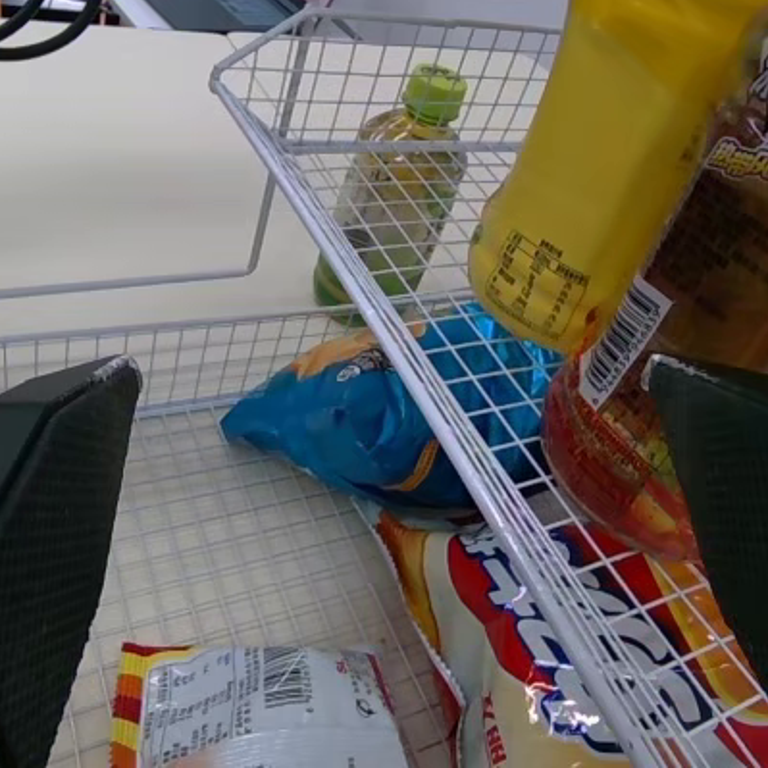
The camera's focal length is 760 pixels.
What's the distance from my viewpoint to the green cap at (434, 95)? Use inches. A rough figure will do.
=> 14 inches
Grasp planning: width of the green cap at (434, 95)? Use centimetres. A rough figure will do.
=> 3 centimetres
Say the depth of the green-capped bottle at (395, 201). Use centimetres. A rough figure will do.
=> 38 centimetres
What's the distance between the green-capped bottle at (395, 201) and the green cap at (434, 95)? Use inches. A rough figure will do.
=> 2 inches
